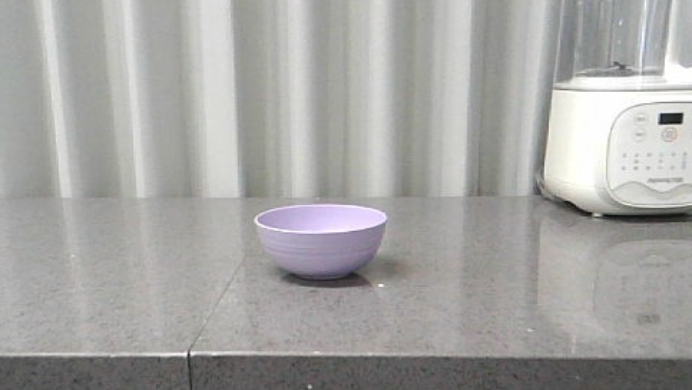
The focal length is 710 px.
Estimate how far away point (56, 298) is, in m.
0.66
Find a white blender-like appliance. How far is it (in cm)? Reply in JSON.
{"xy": [636, 134], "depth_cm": 87.4}
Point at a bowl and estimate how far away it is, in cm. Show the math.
Location: (318, 241)
Endpoints: (261, 241), (380, 241)
Size in pixels = 380 − 261 = 119 px
True size ≈ 11.3 cm
Depth = focal length × true size / size in pixels = 710 × 11.3 / 119 = 67.4 cm
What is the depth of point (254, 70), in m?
1.11
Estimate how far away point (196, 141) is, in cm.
114.9
